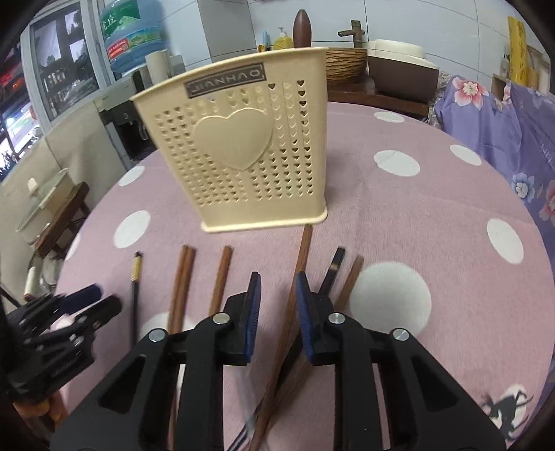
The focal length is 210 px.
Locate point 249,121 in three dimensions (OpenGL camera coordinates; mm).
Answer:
(-19, 69, -131)

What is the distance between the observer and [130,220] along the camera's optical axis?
0.871 ft

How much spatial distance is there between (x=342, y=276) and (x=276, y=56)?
165 millimetres

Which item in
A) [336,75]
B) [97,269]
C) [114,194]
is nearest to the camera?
[97,269]

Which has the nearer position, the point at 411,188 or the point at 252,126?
the point at 252,126

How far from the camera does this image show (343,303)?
147mm

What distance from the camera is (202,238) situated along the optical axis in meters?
0.217

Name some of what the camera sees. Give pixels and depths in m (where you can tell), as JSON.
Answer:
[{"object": "purple floral cloth", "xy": [503, 139]}, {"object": "gold band", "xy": [135, 278]}, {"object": "cream perforated utensil holder", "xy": [243, 156], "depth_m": 0.153}, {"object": "long brown chopstick", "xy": [302, 250], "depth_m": 0.185}]

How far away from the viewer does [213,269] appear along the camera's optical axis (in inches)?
7.45

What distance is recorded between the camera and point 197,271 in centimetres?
19.0

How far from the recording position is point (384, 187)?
0.751 ft

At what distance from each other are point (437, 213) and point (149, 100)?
0.953 ft

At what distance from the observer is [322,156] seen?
6.12 inches

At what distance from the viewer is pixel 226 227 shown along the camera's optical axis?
0.711 ft

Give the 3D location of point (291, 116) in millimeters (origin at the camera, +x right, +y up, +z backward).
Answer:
(9, 72, -129)

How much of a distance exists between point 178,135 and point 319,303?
0.145m

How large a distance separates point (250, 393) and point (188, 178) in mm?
176

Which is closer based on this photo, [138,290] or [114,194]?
[138,290]
